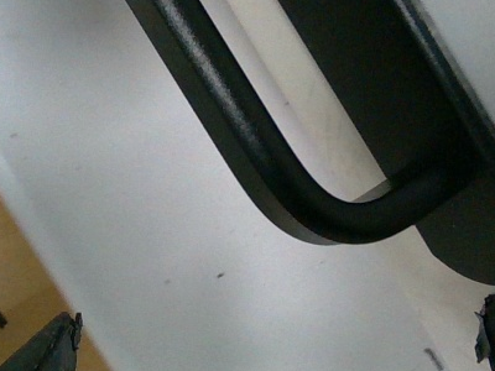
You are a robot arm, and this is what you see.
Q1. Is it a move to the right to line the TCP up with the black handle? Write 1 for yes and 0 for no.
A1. 0

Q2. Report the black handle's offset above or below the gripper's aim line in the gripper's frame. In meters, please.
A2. Target offset 0.054 metres up.

